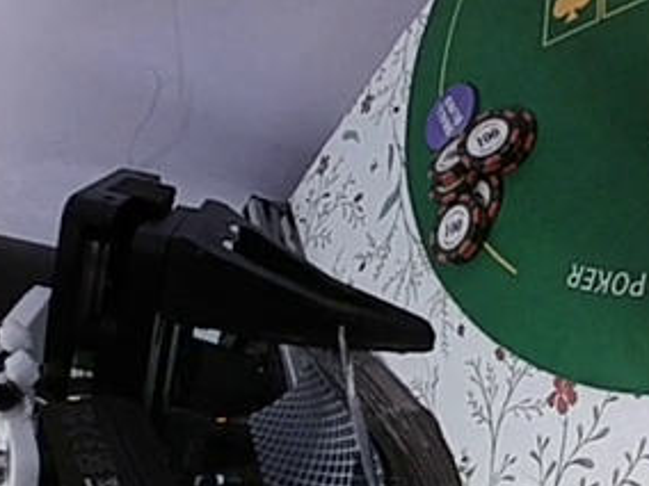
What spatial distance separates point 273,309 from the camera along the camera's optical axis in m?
0.192

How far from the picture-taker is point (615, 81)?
1.233 feet

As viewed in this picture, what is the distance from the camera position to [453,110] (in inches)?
19.13

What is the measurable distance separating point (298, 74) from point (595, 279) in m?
0.398

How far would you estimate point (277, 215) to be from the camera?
72.8 cm

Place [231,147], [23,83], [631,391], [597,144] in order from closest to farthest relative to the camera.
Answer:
[631,391] → [597,144] → [23,83] → [231,147]

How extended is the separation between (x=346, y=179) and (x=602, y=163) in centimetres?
25.8

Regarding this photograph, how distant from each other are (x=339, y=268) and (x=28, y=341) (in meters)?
0.412

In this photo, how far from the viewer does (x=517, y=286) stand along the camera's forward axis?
15.23 inches

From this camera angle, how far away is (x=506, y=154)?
414mm

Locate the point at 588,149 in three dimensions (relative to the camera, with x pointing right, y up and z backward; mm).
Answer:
(132, 48, -376)

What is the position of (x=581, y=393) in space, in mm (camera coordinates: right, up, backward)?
(114, -67, -330)

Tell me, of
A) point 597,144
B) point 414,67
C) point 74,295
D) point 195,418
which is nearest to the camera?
point 74,295

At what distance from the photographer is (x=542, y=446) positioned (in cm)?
33.9

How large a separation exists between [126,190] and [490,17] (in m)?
0.362

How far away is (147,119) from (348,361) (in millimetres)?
525

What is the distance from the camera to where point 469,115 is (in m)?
0.469

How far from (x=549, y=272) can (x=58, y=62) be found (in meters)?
0.453

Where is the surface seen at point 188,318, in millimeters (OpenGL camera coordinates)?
(-33, -18, -186)

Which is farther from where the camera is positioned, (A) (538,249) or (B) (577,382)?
(A) (538,249)

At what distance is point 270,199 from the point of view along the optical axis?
29.38 inches

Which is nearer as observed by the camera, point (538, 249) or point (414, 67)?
point (538, 249)

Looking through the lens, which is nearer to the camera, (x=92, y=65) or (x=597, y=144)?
(x=597, y=144)
